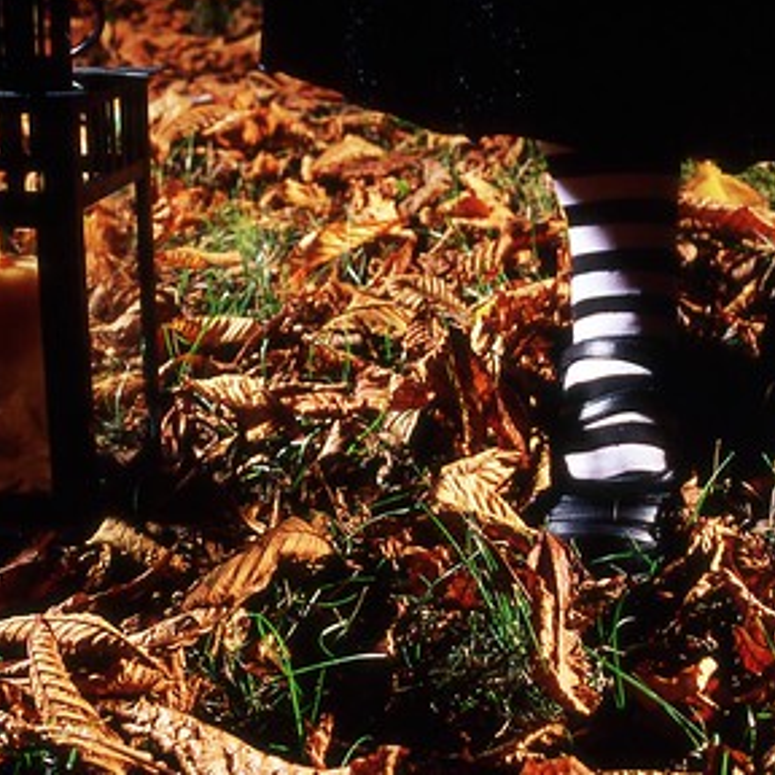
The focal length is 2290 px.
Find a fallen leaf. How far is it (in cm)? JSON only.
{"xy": [259, 563], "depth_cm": 127.7}
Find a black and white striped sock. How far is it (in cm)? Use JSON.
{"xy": [617, 300], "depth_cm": 147.1}
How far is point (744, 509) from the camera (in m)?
1.39
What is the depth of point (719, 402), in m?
1.55
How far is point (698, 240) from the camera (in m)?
1.80
